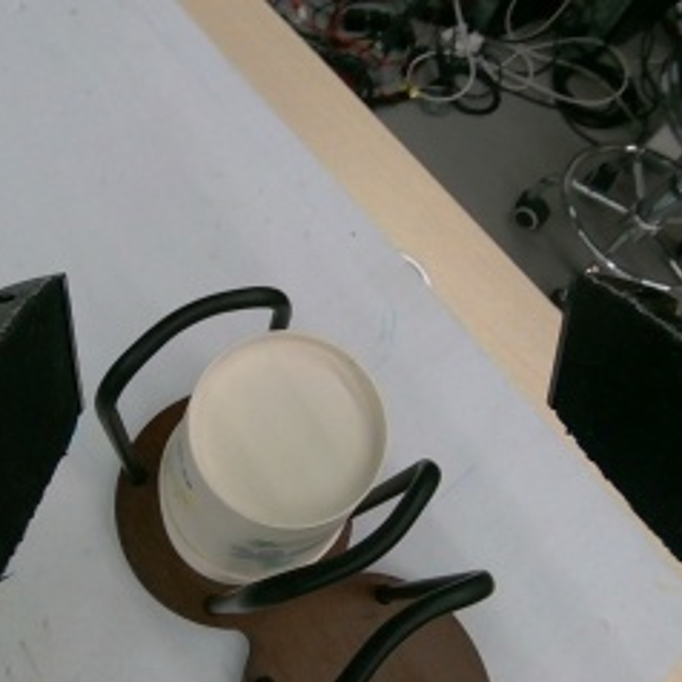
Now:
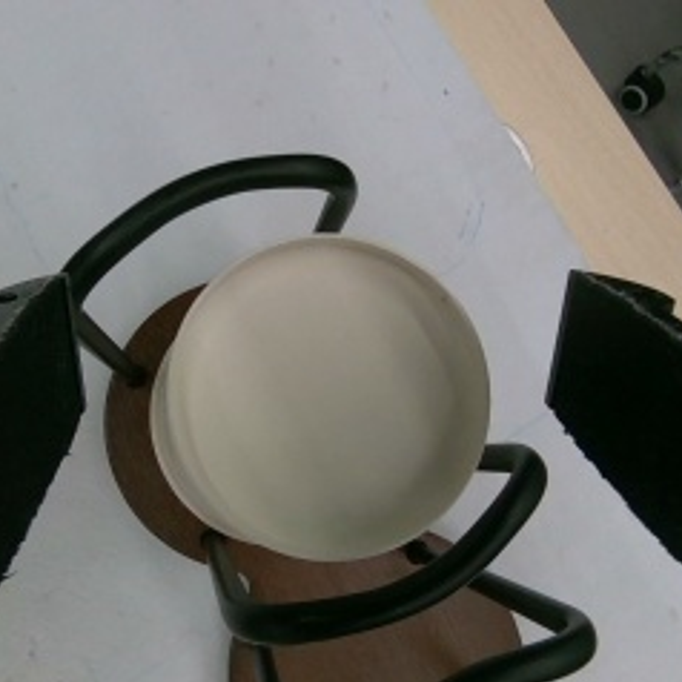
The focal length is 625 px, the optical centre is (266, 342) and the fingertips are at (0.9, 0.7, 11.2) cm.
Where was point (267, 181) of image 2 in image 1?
[227, 307]
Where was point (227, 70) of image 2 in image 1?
[185, 234]
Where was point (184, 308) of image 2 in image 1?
[174, 414]
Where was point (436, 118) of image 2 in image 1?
[349, 254]
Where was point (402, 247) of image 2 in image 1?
[332, 341]
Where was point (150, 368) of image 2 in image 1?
[149, 467]
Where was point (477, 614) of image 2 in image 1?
[449, 656]
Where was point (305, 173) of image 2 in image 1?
[254, 298]
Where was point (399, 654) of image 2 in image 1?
out of view
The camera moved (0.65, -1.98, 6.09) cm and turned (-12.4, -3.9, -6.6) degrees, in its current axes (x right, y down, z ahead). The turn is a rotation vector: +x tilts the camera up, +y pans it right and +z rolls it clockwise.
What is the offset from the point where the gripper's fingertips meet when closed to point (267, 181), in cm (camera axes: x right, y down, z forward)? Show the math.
In image 1: (227, 307)
Lens distortion: small
With the camera's turn undone = (227, 307) rotated by (12.4, 3.9, 6.6) degrees = (281, 166)
Disparity in y = 166 − 181 = -15 px
Pixels from centre = 166 − 342 = -176 px
Depth = (focal length × move down − pixels from centre × move ahead) ÷ disparity = (625 × (-1.98) − (-176) × 6.09) ÷ (-15) = (-1237.5 − (-1071.84)) ÷ (-15) = -165.66 ÷ (-15) = 11.0 cm
Right of the camera = (x − centre x) × depth ÷ focal length = (267 − 266) × 11.0 ÷ 625 = 0.0 cm
Down from the camera = (y − centre y) × depth ÷ focal length = (181 − 342) × 11.0 ÷ 625 = -2.8 cm
From the fingertips = (right, down, depth) − fingertips = (0.0, -2.8, 11.0) − (0.9, 0.7, 11.2) = (-0.9, -3.5, -0.2) cm
Between the fingers? no
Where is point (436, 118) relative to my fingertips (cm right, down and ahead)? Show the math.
In image 1: (349, 254)
Lens distortion: small
With the camera's turn undone = (349, 254) rotated by (12.4, 3.9, 6.6) degrees = (417, 121)
Disparity in x = 417 − 436 = -19 px
Pixels from centre = 417 − 266 = 151 px
Depth = (focal length × move right − pixels from centre × move ahead) ÷ disparity = (625 × 0.65 − 151 × 6.09) ÷ (-19) = (406.25 − 919.59) ÷ (-19) = -513.34 ÷ (-19) = 27.0 cm
Right of the camera ≈ 7.5 cm
Down from the camera ≈ -9.8 cm
From the fingertips = (right, down, depth) − fingertips = (7.5, -9.8, 27.0) − (0.9, 0.7, 11.2) = (6.6, -10.5, 15.8) cm
Between the fingers? no
